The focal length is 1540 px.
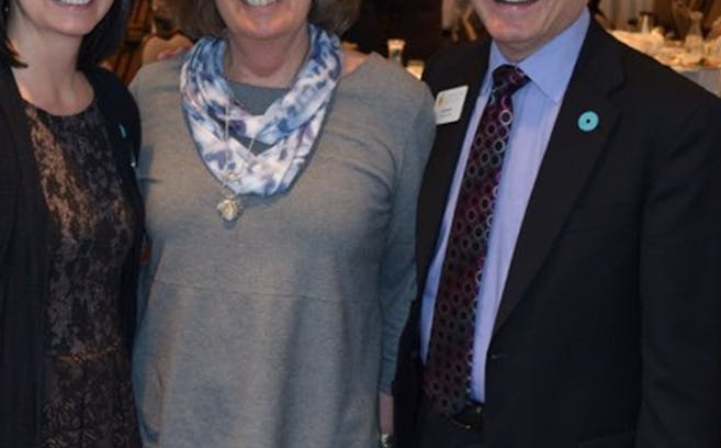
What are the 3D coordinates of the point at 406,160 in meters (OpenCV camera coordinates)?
(0.07, -0.09, 2.25)

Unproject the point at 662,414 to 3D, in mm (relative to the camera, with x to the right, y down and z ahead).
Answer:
(397, 251, 2073)

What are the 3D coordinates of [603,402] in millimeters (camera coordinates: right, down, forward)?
(328, 242, 2123)

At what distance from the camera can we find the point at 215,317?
2.13 m

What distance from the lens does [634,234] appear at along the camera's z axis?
6.77ft

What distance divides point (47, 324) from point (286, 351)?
13.1 inches

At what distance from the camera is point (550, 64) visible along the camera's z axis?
2.16 metres

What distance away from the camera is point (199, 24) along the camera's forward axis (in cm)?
227

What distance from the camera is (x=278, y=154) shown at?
2.12m

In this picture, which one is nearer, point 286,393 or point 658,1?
point 286,393

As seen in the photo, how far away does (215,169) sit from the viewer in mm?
2138

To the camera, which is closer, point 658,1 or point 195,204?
point 195,204

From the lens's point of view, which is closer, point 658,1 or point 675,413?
point 675,413

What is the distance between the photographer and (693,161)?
2027 millimetres

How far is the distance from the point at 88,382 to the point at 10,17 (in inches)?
19.8

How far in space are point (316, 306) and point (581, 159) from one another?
409 millimetres

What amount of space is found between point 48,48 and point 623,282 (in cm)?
83

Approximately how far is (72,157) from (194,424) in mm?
426

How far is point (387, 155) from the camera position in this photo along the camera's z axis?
222 centimetres

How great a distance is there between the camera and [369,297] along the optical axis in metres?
2.20

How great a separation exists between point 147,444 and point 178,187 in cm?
38
